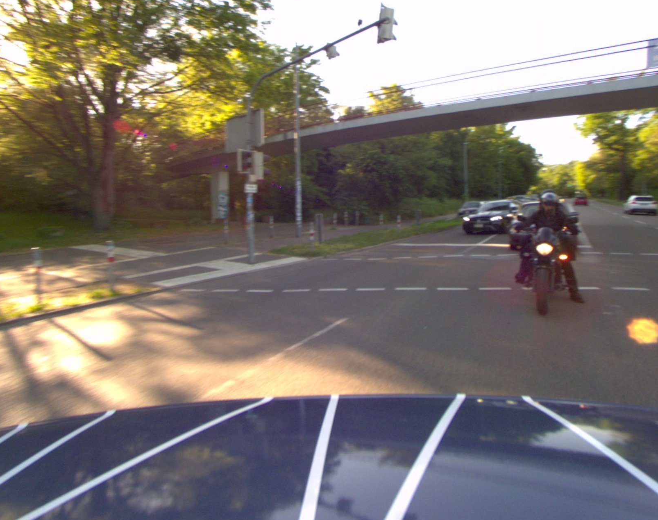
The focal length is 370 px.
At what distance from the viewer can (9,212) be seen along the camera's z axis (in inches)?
1286

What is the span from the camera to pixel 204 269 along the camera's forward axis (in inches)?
397

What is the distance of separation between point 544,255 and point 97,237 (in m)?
17.8

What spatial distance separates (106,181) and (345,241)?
38.5 feet

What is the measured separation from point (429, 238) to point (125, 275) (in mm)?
11564

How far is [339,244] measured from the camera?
14.5m

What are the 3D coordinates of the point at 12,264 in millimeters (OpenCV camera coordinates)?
(-9212, 94, 11186)

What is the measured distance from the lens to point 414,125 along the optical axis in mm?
17639

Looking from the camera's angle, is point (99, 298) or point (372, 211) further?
point (372, 211)

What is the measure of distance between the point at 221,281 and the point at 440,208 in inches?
1225

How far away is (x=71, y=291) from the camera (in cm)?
799

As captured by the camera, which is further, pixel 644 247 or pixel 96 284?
pixel 644 247

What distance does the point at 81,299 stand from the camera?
7.44 metres

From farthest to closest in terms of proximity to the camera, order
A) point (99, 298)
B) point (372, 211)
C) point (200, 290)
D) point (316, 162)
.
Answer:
1. point (316, 162)
2. point (372, 211)
3. point (200, 290)
4. point (99, 298)

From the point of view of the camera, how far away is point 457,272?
838 cm

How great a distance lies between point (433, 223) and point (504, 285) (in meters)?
15.3

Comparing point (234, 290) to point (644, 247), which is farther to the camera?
point (644, 247)

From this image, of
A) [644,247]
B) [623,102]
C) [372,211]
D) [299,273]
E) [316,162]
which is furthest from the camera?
[316,162]

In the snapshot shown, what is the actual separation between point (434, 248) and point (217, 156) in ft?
57.1

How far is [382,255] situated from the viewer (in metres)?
11.8

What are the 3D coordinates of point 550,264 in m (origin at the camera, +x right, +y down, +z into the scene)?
(2.99, 0.04, 5.03)

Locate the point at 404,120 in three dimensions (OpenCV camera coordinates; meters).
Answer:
(3.66, -6.72, 17.22)

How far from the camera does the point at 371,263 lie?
1034 cm
